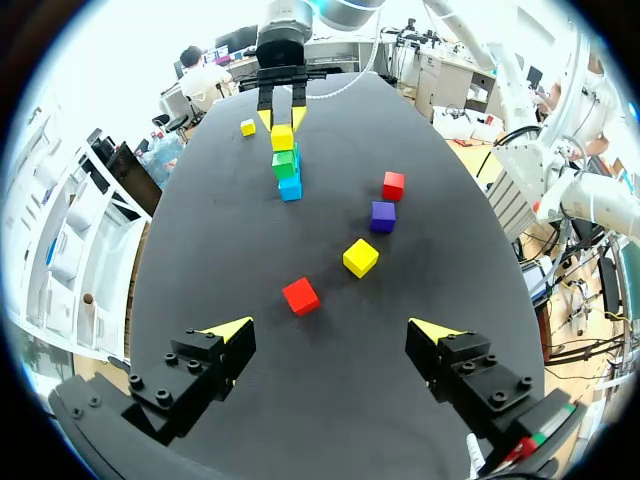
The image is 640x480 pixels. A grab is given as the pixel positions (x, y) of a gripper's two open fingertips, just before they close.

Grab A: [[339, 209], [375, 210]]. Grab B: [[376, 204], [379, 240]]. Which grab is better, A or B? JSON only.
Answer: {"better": "B", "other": "finger_hits_object"}

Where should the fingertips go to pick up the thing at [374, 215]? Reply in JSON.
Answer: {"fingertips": [[362, 220], [399, 221]]}

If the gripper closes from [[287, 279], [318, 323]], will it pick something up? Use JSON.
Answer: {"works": true}

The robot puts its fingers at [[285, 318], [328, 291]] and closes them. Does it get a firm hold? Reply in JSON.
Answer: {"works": true}

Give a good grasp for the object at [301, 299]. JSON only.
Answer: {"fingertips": [[285, 309], [322, 288]]}

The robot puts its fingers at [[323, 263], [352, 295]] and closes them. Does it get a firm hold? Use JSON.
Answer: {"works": false, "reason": "misses"}

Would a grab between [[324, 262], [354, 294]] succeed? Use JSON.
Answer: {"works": false, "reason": "misses"}

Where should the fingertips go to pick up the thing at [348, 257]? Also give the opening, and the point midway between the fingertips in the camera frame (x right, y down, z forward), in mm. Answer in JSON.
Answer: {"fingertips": [[331, 260], [388, 264]], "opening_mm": 72, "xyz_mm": [38, 22, 260]}

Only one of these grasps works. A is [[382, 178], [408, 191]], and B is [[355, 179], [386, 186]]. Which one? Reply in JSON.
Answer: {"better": "A", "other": "finger_hits_object"}

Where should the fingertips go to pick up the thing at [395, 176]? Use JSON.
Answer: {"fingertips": [[376, 186], [407, 193]]}

